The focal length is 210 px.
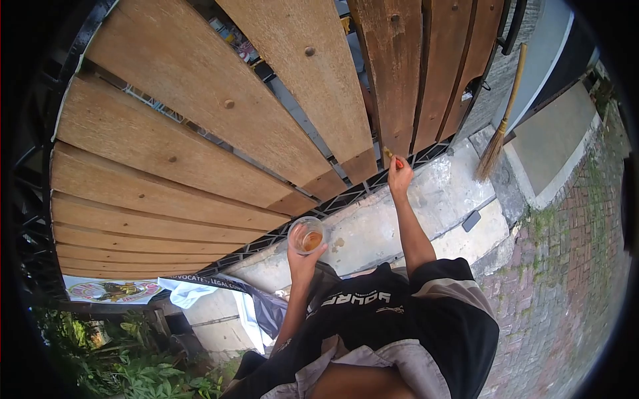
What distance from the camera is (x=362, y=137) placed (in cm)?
59.5

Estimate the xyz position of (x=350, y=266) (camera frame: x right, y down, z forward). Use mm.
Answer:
(176, 428, 1350)

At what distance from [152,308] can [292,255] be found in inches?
124.16

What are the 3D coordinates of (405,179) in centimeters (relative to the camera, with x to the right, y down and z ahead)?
(23.3, -7.3, 55.9)

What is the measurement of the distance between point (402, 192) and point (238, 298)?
1.567 metres

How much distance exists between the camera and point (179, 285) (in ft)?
3.735

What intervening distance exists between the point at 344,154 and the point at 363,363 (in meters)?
0.587

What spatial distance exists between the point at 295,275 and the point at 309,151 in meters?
0.329

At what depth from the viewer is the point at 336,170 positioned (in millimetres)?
770

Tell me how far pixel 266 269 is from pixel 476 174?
1725mm

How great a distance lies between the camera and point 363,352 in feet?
0.527

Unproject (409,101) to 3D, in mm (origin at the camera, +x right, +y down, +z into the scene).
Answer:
(245, -295, 499)

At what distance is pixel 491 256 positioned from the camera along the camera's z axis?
3.673 ft

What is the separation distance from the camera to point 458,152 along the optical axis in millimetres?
1203

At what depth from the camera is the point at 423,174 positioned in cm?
127.4

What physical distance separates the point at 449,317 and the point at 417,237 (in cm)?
30.0

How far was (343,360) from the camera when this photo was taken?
17.1 cm

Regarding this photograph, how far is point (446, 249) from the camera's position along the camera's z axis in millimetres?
1202
